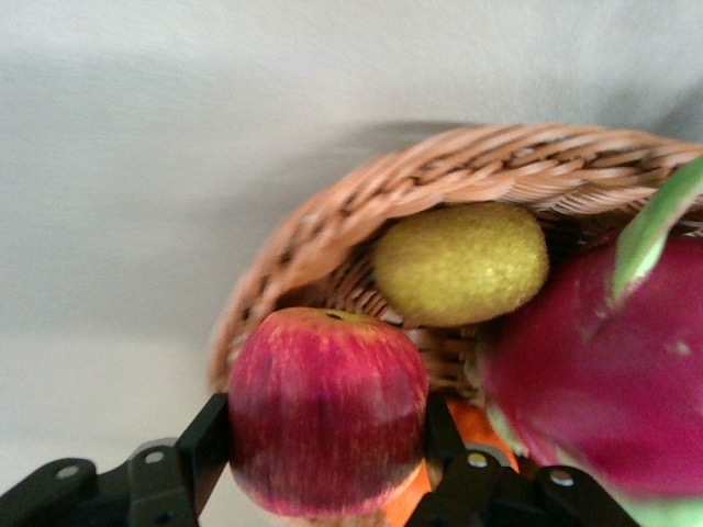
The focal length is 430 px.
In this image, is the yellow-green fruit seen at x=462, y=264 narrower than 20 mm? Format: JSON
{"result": false}
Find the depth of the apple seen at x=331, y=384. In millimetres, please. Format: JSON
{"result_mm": 129}
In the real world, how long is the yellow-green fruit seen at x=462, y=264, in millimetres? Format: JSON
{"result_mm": 61}
